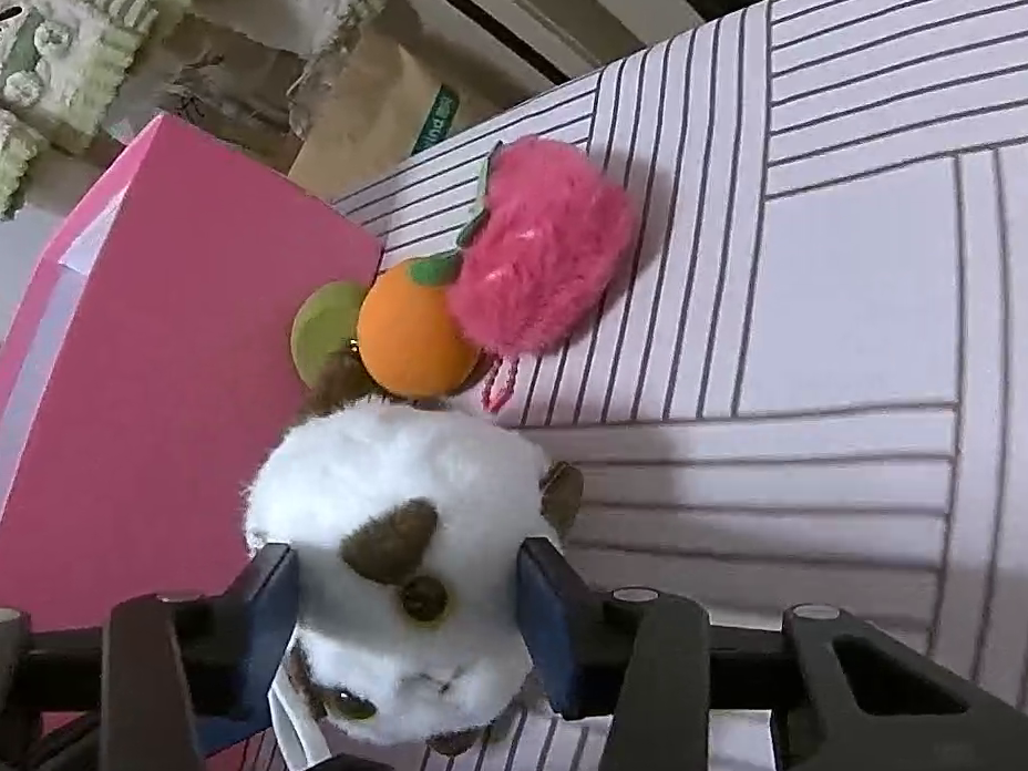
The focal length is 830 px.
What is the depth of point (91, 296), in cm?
26.3
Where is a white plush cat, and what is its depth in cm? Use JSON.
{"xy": [409, 512], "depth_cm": 13.9}
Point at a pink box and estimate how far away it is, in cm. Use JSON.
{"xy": [144, 382], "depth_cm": 26.9}
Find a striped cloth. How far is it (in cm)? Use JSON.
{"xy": [938, 352], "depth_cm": 13.8}
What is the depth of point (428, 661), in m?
0.14
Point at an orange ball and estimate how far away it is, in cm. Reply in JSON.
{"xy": [414, 352], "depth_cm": 24.2}
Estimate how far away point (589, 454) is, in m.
0.20
